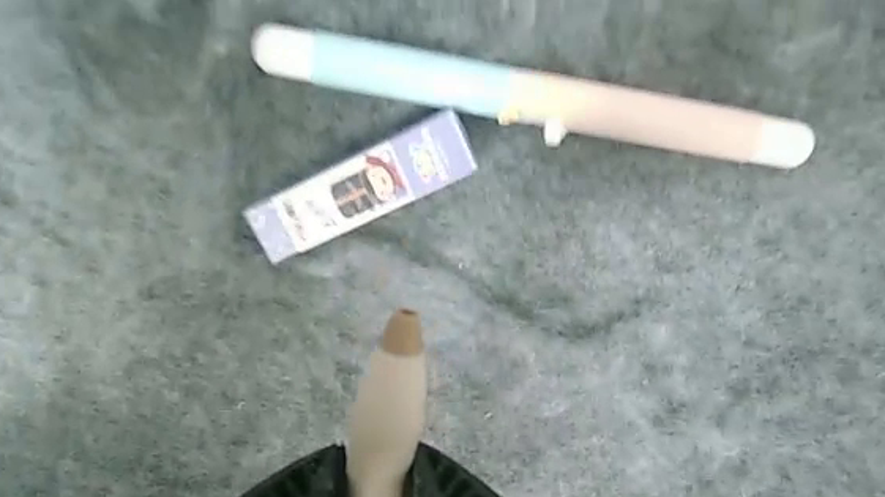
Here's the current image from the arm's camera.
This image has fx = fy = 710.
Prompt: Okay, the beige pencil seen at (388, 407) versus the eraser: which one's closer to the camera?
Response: beige pencil

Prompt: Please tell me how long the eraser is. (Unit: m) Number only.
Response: 0.063

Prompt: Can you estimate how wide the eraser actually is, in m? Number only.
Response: 0.018

